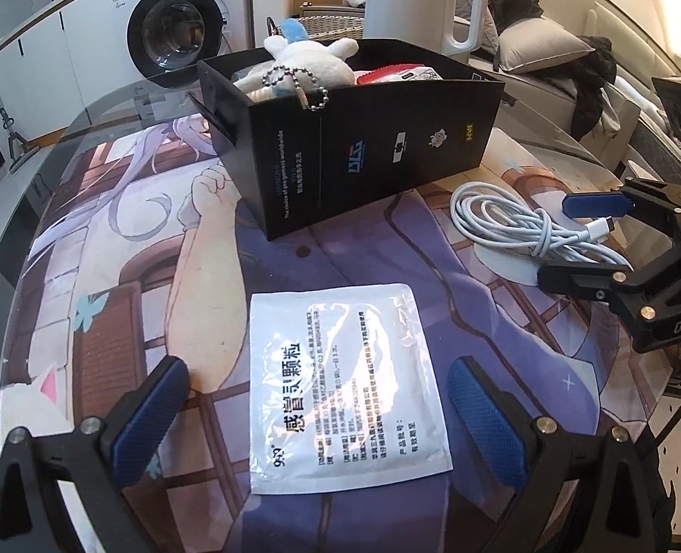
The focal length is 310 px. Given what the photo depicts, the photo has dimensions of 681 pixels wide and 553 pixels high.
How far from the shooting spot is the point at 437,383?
0.115m

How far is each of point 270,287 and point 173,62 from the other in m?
1.375

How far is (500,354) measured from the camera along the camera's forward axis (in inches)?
4.90

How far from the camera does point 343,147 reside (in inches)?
5.37

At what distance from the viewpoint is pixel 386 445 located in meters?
0.097

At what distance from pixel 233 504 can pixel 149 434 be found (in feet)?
0.132

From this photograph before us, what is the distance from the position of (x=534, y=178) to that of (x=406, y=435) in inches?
9.25

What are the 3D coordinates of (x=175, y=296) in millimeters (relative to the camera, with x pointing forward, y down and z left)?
(133, 10, 78)

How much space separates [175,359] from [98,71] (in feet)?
5.737

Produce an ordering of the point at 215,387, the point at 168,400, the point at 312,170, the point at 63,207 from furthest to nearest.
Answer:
the point at 63,207 → the point at 312,170 → the point at 215,387 → the point at 168,400

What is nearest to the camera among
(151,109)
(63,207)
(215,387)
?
(215,387)

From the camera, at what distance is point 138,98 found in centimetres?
39.4

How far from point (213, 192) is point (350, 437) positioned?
0.529ft

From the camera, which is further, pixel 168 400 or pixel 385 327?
pixel 385 327

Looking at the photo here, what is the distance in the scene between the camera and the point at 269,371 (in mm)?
113

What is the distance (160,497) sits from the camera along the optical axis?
3.07 inches

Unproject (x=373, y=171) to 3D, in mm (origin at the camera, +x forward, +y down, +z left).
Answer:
(160, -57, -19)

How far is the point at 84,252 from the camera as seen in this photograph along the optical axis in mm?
145

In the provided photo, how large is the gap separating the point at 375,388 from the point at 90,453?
96 millimetres

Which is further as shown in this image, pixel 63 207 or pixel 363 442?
pixel 63 207

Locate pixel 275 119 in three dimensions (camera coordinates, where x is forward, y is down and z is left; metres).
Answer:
(0.108, -0.061, 0.025)

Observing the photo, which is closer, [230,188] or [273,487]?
[273,487]

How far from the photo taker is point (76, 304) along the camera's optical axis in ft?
0.402
